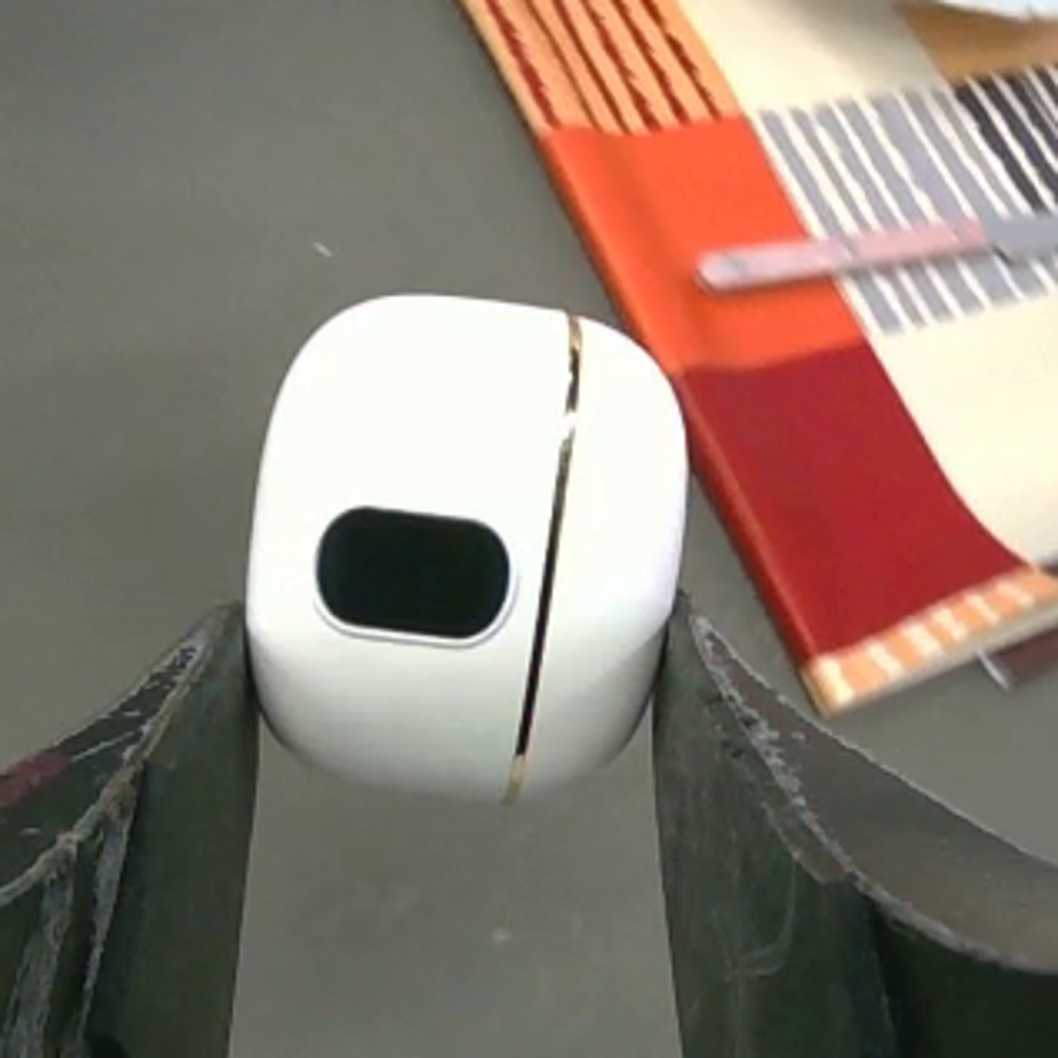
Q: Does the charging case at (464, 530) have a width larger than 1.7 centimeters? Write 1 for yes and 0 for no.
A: 1
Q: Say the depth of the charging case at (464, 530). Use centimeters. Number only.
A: 12.7
